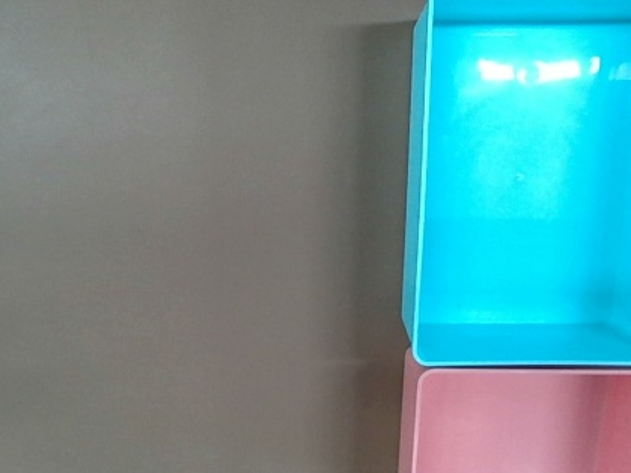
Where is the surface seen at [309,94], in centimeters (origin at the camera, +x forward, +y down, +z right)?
(57.8, -13.7, -0.7)

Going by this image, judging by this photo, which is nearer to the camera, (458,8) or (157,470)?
(458,8)

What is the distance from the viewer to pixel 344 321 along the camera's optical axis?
2.005ft

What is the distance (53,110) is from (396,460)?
515mm

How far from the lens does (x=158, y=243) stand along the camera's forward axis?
1.937ft

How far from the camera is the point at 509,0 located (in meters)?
0.52

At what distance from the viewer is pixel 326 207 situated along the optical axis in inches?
23.39

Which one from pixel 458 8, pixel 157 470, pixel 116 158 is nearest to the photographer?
pixel 458 8

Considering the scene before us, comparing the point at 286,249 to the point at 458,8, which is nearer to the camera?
the point at 458,8

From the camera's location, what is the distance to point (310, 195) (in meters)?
0.59

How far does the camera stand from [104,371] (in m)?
0.61

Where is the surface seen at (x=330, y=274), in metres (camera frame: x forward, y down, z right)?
(0.604, 0.040, 0.015)

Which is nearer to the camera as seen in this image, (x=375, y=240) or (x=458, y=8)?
(x=458, y=8)

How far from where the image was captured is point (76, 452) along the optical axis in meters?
0.62

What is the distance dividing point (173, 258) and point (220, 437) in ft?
0.68

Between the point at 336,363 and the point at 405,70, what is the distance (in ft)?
1.00

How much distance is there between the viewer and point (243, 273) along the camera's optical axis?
0.60m

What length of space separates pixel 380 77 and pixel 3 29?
36.4 cm

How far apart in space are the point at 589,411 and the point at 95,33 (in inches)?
25.26

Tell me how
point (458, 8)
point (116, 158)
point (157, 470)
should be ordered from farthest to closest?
point (157, 470) → point (116, 158) → point (458, 8)

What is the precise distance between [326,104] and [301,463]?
38.4cm

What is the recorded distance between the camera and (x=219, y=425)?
2.037ft

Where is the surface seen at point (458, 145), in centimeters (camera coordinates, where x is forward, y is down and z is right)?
(59.2, -8.8, 14.0)
